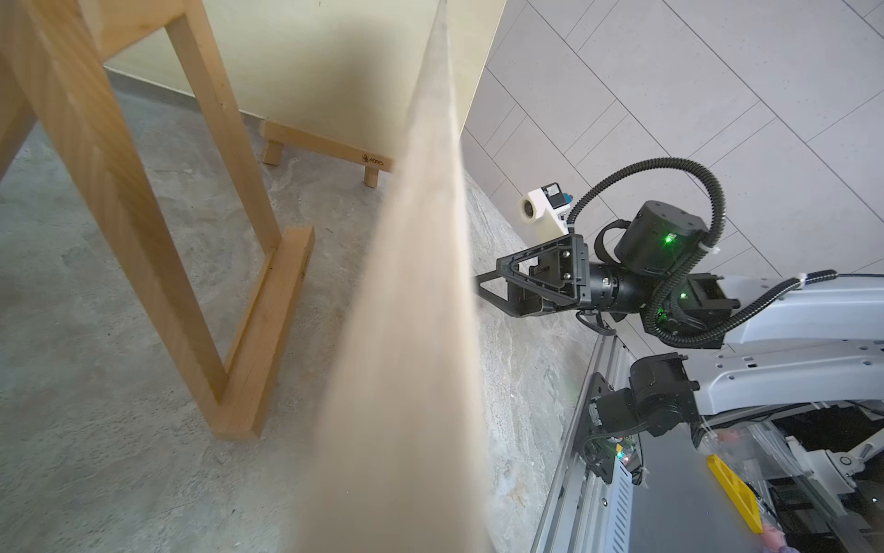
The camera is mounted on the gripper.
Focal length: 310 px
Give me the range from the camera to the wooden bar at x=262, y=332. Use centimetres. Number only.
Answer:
24.0
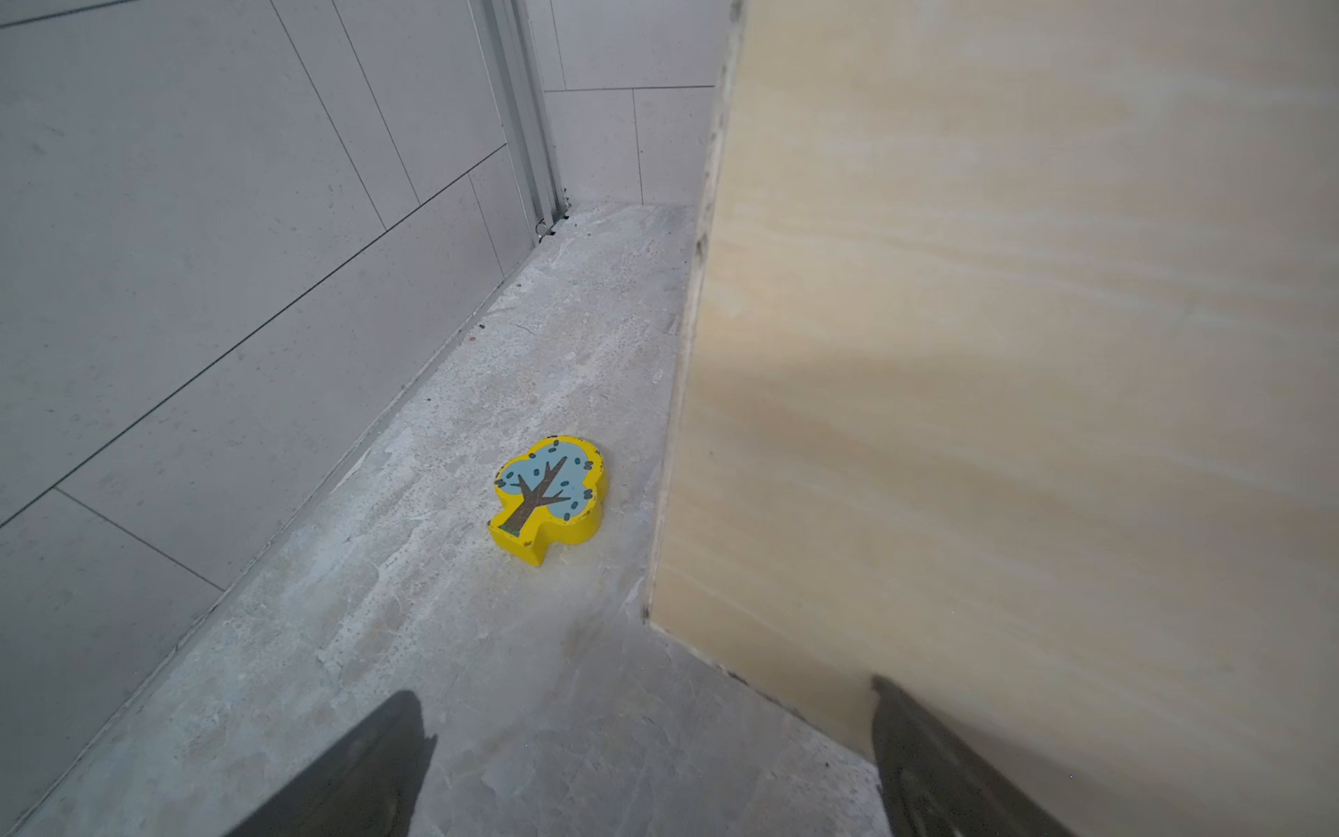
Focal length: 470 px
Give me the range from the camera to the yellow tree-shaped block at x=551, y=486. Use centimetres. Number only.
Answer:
20.1
